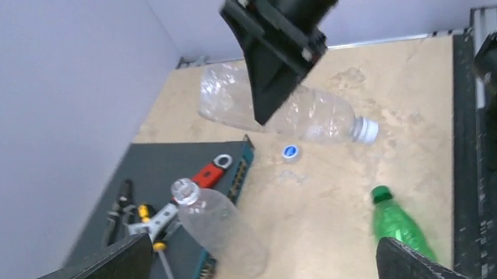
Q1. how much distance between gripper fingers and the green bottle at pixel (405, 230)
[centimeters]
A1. My estimate: 40.4cm.

